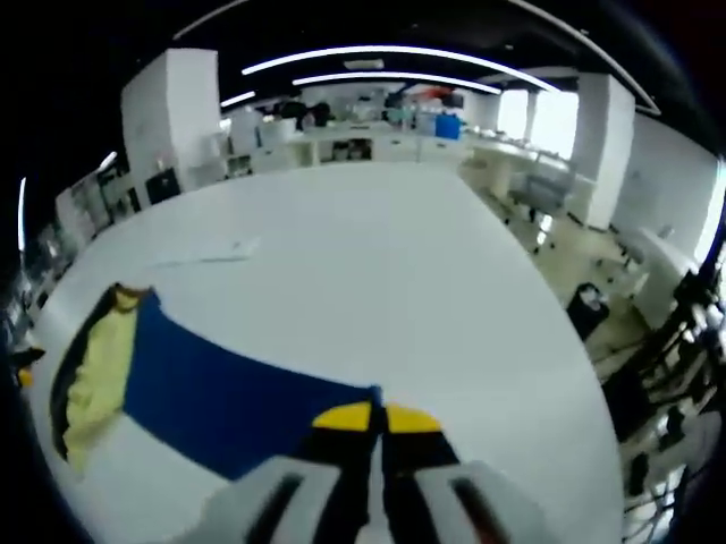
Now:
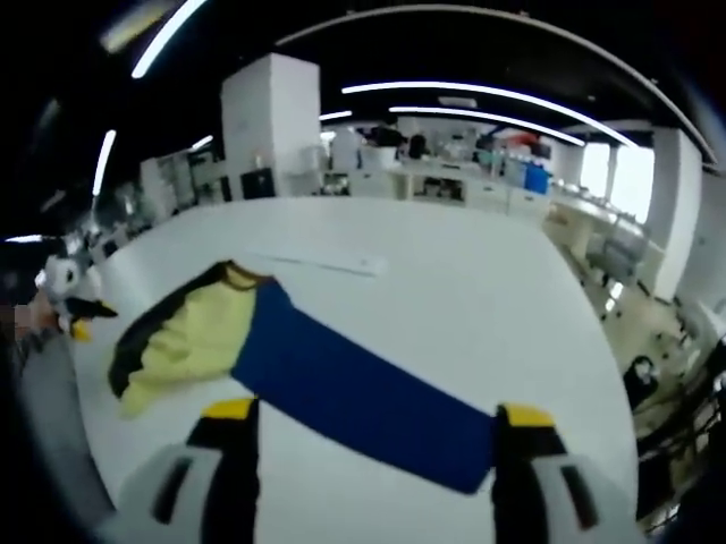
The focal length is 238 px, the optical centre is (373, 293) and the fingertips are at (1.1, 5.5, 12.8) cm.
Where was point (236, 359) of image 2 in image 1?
[124, 394]
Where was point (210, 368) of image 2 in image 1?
[106, 409]
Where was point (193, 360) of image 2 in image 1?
[94, 404]
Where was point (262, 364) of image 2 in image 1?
[145, 393]
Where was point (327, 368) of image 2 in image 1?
[196, 383]
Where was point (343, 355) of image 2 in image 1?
[210, 363]
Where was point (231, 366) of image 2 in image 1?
[122, 402]
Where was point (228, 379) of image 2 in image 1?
[123, 415]
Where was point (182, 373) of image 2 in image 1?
[92, 420]
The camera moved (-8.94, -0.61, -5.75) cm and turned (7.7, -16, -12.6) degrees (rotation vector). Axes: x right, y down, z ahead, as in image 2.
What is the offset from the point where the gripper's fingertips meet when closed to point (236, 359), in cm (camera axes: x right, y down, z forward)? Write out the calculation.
Match in image 1: (124, 394)
Lens distortion: too large to triangulate
Depth ≈ 26.0 cm
Right of the camera ≈ -17.5 cm
Down from the camera ≈ 8.4 cm
Offset = (right, down, depth) - fingertips = (-17.5, 8.4, 26.0) - (1.1, 5.5, 12.8) = (-18.6, 2.9, 13.2) cm
Would closing now pinch that exact spot? no
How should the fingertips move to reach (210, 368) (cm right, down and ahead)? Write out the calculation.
Match in image 1: (106, 409)
Lens distortion: too large to triangulate
Depth ≈ 23.7 cm
Right of the camera ≈ -20.5 cm
Down from the camera ≈ 9.4 cm
Offset = (right, down, depth) - fingertips = (-20.5, 9.4, 23.7) - (1.1, 5.5, 12.8) = (-21.6, 3.9, 10.9) cm
Would closing now pinch that exact spot? no
